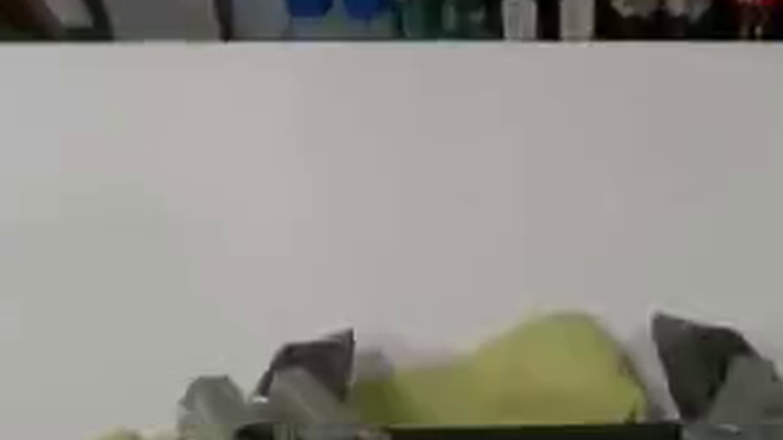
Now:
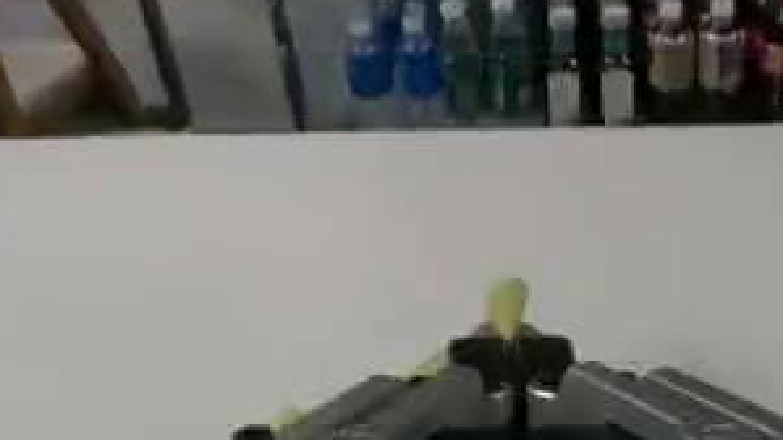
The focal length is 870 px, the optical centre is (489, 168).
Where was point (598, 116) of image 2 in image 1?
[557, 41]
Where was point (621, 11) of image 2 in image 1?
out of view
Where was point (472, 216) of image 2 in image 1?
[436, 151]
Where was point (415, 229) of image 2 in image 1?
[361, 167]
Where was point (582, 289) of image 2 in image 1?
[584, 250]
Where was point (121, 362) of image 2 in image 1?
out of view
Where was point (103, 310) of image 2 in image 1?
out of view
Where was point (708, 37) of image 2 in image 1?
out of view
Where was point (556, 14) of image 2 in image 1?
out of view
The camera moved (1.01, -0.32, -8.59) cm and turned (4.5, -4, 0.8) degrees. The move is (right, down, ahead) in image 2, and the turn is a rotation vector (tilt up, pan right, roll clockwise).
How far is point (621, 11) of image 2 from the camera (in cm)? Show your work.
In image 1: out of view, so can't triangulate
Depth ~ 118.3 cm
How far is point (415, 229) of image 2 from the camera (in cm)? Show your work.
In image 1: (361, 167)
Lens distortion: small
Without the rotation = (361, 167) rotated by (-4.5, 4, -0.8) degrees = (423, 237)
Parallax in x = 423 - 415 = 8 px, too small to triangulate
Depth ~ 38.8 cm
